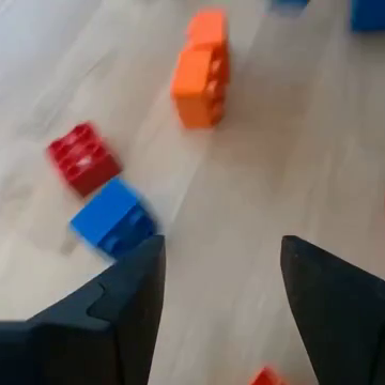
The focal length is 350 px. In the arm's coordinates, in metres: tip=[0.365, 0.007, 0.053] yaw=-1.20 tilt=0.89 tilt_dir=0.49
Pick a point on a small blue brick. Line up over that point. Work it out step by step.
Small blue brick: pixel (112, 217)
Spot straight below the gripper: (231, 301)
Offset right in the image ≈ -0.051 m
Offset up in the image ≈ 0.032 m
Image right, in the arm's axes = (cos(yaw), sin(yaw)) = (cos(-1.20), sin(-1.20)) = (0.362, -0.932)
Image up, in the arm's axes = (-sin(yaw), cos(yaw)) = (0.932, 0.362)
Move = offset right · image right + offset up · image up = -0.051 · (0.362, -0.932) + 0.032 · (0.932, 0.362) = (0.011, 0.059) m
New position = tip + move = (0.365, 0.007) + (0.011, 0.059) = (0.376, 0.066) m
Distance to move = √(0.011² + 0.059²) = 0.060 m
Lined up already (within 0.02 m)? 0.060 ≥ 0.02, so no
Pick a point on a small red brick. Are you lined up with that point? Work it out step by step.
Small red brick: pixel (82, 158)
Spot straight below the gripper: (231, 301)
Offset right in the image ≈ -0.078 m
Offset up in the image ≈ 0.076 m
Image right, in the arm's axes = (cos(yaw), sin(yaw)) = (cos(-1.20), sin(-1.20)) = (0.362, -0.932)
Image up, in the arm's axes = (-sin(yaw), cos(yaw)) = (0.932, 0.362)
Move = offset right · image right + offset up · image up = -0.078 · (0.362, -0.932) + 0.076 · (0.932, 0.362) = (0.043, 0.100) m
New position = tip + move = (0.365, 0.007) + (0.043, 0.100) = (0.408, 0.107) m
Distance to move = √(0.043² + 0.100²) = 0.109 m
Lined up (within 0.02 m)? 0.109 ≥ 0.02, so no
